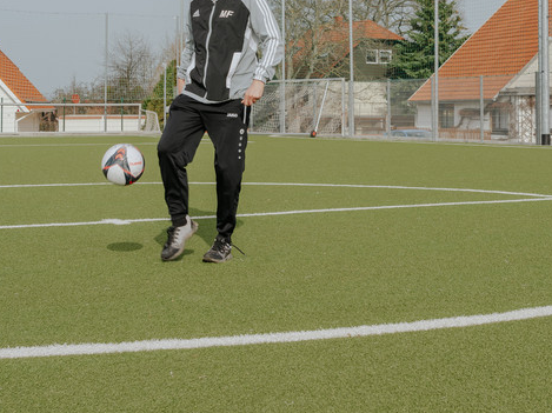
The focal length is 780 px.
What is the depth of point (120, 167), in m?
4.953
